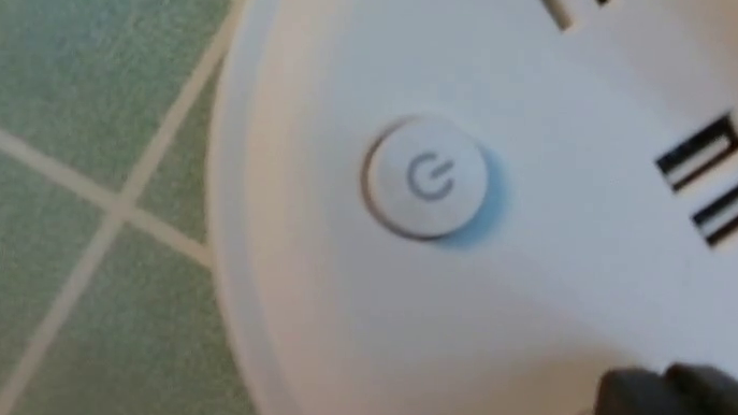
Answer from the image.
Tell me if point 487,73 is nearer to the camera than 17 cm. yes
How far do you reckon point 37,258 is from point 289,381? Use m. 0.048 m
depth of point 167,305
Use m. 0.147 m
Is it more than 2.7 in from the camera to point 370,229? yes
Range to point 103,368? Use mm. 145 mm
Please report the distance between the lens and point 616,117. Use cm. 12.9 cm
